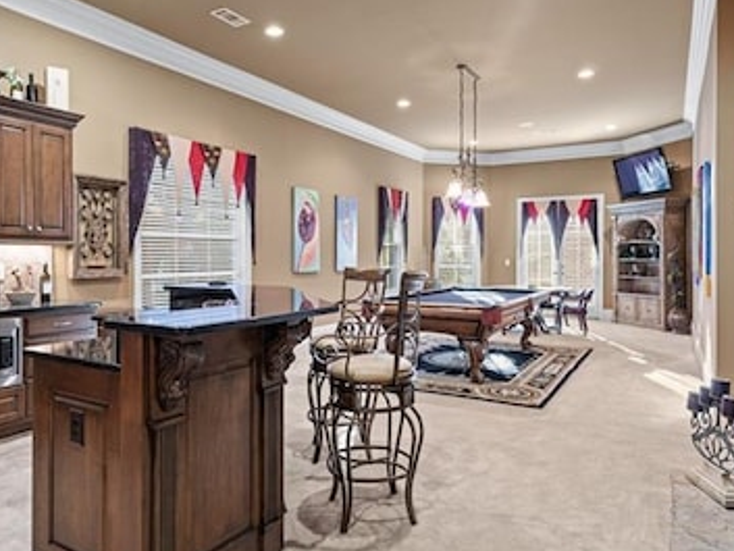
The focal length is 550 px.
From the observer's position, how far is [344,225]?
27.6ft

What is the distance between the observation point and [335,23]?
16.4ft

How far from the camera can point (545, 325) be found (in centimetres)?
889

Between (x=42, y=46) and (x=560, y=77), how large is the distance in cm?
550

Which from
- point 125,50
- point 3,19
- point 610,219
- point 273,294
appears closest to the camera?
point 273,294

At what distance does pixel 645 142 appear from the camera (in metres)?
9.64

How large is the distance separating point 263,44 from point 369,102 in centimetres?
246

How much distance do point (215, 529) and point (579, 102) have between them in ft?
24.5

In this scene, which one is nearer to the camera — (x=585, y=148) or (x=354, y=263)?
(x=354, y=263)

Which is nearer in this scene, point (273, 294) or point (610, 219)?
point (273, 294)

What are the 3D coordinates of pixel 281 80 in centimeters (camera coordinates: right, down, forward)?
(-104, -240, 660)

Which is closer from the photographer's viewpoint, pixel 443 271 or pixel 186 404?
pixel 186 404

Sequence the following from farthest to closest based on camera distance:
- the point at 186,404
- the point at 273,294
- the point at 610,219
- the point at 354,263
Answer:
the point at 610,219 > the point at 354,263 > the point at 273,294 > the point at 186,404

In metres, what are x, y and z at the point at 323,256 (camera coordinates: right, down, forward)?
(-0.63, -0.29, 7.92)

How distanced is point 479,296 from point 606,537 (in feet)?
13.8

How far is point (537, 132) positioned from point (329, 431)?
8008 millimetres

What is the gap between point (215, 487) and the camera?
7.03 ft

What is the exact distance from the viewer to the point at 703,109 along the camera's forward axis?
6023mm

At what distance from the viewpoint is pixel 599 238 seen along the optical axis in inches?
414

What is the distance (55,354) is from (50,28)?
145 inches

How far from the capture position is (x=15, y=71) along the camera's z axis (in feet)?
13.8

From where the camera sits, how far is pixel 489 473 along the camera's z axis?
3.37 m

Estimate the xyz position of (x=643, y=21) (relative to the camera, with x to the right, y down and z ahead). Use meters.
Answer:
(2.57, -2.37, 5.03)
